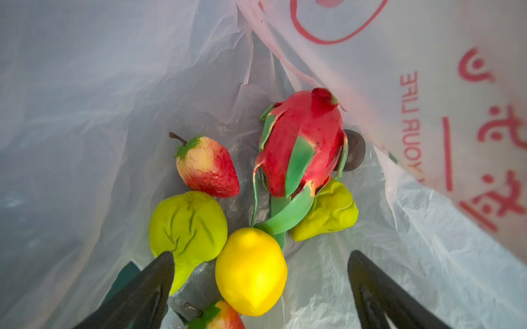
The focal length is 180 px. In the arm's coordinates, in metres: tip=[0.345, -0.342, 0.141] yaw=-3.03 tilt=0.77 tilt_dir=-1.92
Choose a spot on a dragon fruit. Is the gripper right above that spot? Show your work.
Dragon fruit: at (302, 142)
Spot straight below the gripper: (223, 238)
Offset right in the image ≈ 0.061 m
Offset up in the image ≈ 0.082 m
Image right, in the arm's axes = (cos(yaw), sin(yaw)) = (cos(-3.03), sin(-3.03)) = (-0.994, -0.111)
Image up, in the arm's axes = (-sin(yaw), cos(yaw)) = (0.111, -0.994)
Move = offset right * image right + offset up * image up = 0.061 * (-0.994, -0.111) + 0.082 * (0.111, -0.994) = (-0.052, -0.088) m
New position = tip + move = (0.345, -0.342) + (-0.052, -0.088) = (0.293, -0.430) m
Distance to move = sqrt((-0.052)^2 + (-0.088)^2) = 0.102 m
Lined up (within 0.02 m)? 0.102 >= 0.02, so no
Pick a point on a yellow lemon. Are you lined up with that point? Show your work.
Yellow lemon: at (250, 273)
Spot straight below the gripper: (223, 238)
Offset right in the image ≈ 0.024 m
Offset up in the image ≈ -0.029 m
Image right, in the arm's axes = (cos(yaw), sin(yaw)) = (cos(-3.03), sin(-3.03)) = (-0.994, -0.111)
Image up, in the arm's axes = (-sin(yaw), cos(yaw)) = (0.111, -0.994)
Move = offset right * image right + offset up * image up = 0.024 * (-0.994, -0.111) + (-0.029) * (0.111, -0.994) = (-0.027, 0.026) m
New position = tip + move = (0.345, -0.342) + (-0.027, 0.026) = (0.318, -0.316) m
Distance to move = sqrt((-0.027)^2 + 0.026^2) = 0.037 m
Lined up (within 0.02 m)? 0.037 >= 0.02, so no
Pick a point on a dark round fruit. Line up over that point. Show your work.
Dark round fruit: at (353, 149)
Spot straight below the gripper: (223, 238)
Offset right in the image ≈ 0.172 m
Offset up in the image ≈ 0.095 m
Image right, in the arm's axes = (cos(yaw), sin(yaw)) = (cos(-3.03), sin(-3.03)) = (-0.994, -0.111)
Image up, in the arm's axes = (-sin(yaw), cos(yaw)) = (0.111, -0.994)
Move = offset right * image right + offset up * image up = 0.172 * (-0.994, -0.111) + 0.095 * (0.111, -0.994) = (-0.160, -0.114) m
New position = tip + move = (0.345, -0.342) + (-0.160, -0.114) = (0.185, -0.456) m
Distance to move = sqrt((-0.160)^2 + (-0.114)^2) = 0.196 m
Lined up already (within 0.02 m)? 0.196 >= 0.02, so no
